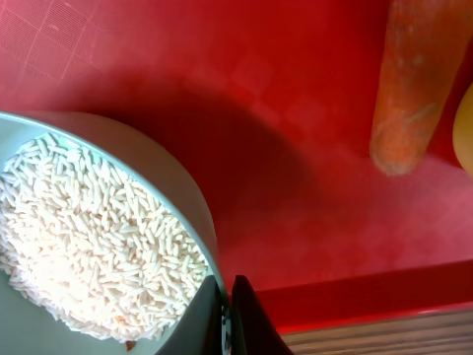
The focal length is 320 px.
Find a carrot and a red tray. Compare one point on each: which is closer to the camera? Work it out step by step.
Carrot: pixel (431, 28), depth: about 8.9 cm
Red tray: pixel (240, 78), depth: about 11.7 cm
Compare the depths: 8.9 < 11.7
Closer: carrot
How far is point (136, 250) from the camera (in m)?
0.122
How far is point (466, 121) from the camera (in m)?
0.112
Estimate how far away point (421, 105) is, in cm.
10.0
